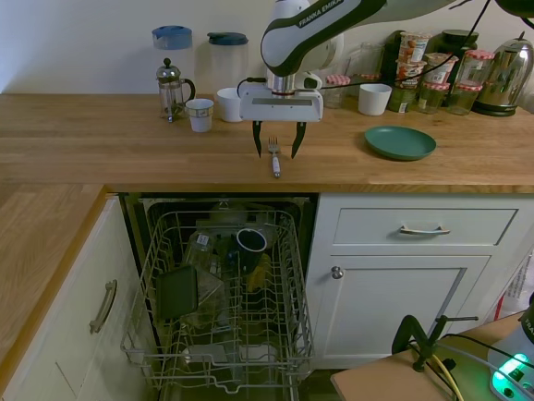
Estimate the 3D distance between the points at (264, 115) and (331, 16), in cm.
31.0
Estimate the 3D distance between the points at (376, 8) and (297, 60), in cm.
15.5
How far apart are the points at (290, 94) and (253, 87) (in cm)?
8.8
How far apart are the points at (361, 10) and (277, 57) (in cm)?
16.6
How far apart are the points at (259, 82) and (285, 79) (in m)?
0.07
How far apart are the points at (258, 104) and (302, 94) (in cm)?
10.4
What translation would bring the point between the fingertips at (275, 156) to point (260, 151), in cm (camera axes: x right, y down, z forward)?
-4.2, -0.9, -1.7
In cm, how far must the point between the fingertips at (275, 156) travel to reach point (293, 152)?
4.7
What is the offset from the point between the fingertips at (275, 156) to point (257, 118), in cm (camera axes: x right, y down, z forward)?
-5.2, -7.9, -7.0
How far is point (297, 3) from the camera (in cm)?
73.2
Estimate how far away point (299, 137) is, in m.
0.91
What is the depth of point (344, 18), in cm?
57.5
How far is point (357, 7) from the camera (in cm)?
55.7
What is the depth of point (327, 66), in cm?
74.7
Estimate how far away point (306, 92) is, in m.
0.83
